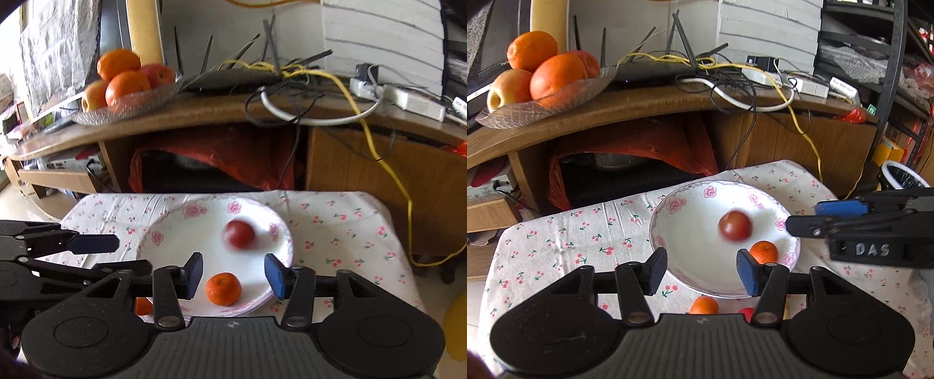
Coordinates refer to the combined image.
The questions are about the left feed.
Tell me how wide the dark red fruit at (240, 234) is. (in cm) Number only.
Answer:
3.8
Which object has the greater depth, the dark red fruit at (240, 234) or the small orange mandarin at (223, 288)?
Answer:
dark red fruit
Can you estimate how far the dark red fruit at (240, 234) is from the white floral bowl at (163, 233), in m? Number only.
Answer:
0.103
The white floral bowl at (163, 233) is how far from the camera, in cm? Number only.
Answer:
27.4
